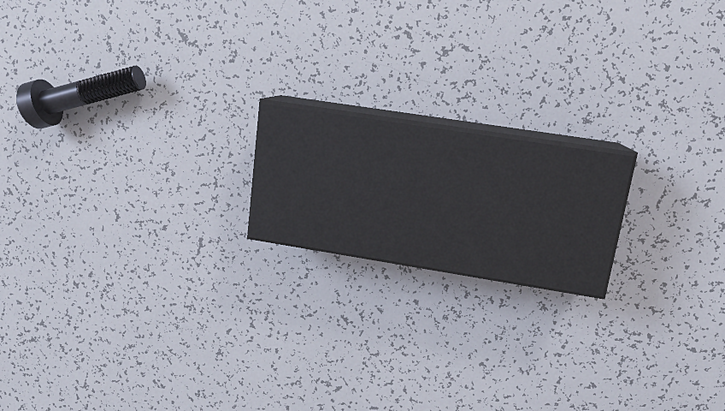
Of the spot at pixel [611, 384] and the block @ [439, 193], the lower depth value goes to the block @ [439, 193].
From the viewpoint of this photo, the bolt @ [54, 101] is 20.6 cm away.
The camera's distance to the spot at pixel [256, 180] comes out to 18.7 cm.
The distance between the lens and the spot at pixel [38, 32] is 21.4 cm.
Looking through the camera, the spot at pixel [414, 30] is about 19.6 cm away.
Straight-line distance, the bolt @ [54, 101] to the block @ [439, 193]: 12.5 cm.
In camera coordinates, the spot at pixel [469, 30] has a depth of 19.3 cm.
